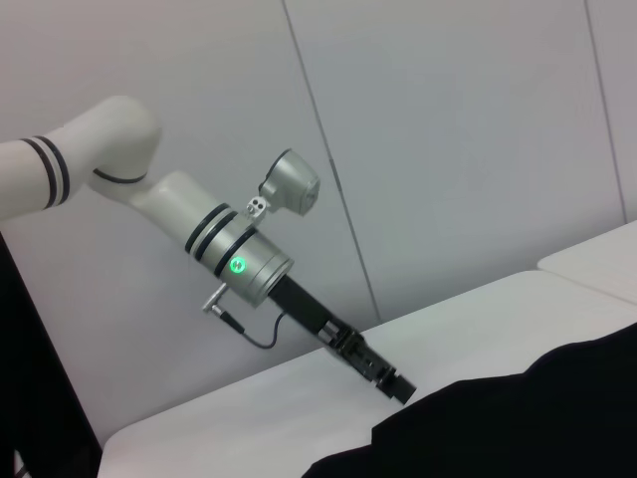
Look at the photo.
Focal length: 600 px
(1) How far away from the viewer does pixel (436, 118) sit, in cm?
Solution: 82.5 cm.
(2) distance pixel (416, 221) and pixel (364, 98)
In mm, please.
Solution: Best guess: 190 mm.
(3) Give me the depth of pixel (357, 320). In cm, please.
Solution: Roughly 89.0 cm from the viewpoint.
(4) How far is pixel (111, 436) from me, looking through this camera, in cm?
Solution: The camera is 80.2 cm from pixel (111, 436).
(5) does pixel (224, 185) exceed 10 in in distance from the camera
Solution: Yes.
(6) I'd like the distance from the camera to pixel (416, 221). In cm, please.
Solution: Estimated at 86.2 cm.
